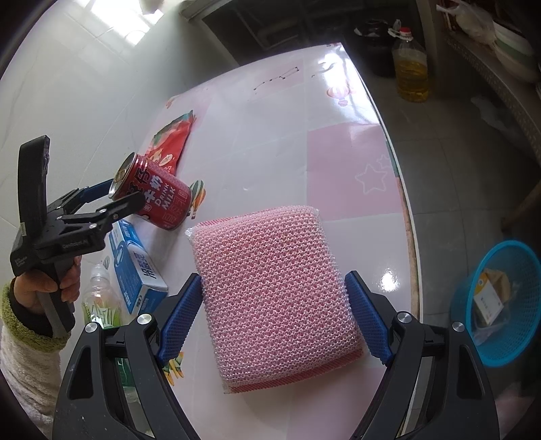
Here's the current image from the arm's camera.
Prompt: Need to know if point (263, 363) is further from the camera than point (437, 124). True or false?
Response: false

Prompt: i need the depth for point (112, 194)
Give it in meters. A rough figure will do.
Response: Point (112, 194) has a depth from the camera of 0.16 m.

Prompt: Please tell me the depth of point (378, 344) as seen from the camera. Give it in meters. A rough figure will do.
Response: From the lens, point (378, 344) is about 0.06 m away.

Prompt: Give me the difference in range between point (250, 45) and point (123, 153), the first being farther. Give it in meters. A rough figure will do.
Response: The depth of point (250, 45) exceeds that of point (123, 153) by 0.51 m.

